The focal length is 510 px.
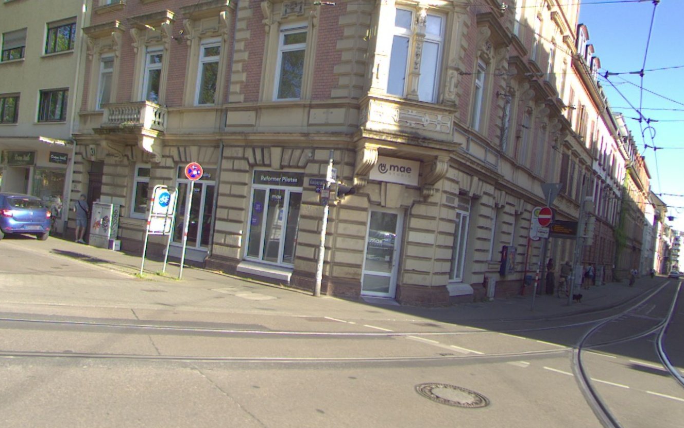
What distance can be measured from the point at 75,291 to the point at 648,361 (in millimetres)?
10296

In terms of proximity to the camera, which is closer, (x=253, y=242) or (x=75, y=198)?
(x=253, y=242)

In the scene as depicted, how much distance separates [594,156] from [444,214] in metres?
24.2

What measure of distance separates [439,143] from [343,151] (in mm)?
2363

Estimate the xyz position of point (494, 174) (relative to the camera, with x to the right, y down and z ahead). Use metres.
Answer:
(4.81, -1.19, 16.23)

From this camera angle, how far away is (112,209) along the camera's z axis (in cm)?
1731

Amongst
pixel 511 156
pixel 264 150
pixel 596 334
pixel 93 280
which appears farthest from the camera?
pixel 511 156

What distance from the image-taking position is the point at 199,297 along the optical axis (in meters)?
10.2

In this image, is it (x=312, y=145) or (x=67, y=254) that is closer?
(x=312, y=145)

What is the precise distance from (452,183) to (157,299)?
27.1ft

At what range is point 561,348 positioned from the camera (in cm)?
942

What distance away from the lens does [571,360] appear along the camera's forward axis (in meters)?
8.41

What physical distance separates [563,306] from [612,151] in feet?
87.1

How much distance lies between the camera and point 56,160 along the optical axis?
62.6 feet

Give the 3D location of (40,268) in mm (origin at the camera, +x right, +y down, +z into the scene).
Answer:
(-6841, 1199, 11310)

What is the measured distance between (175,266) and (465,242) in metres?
8.94

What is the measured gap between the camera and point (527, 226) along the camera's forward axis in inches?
842

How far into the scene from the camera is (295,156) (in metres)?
13.6

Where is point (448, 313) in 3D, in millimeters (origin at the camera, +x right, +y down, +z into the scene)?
(2622, 2367, 12506)

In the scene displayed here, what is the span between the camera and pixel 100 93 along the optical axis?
19.3 meters

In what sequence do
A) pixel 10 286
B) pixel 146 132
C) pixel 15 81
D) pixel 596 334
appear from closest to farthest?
pixel 10 286, pixel 596 334, pixel 146 132, pixel 15 81

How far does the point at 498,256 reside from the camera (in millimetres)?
18591

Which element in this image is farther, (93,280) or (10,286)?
(93,280)
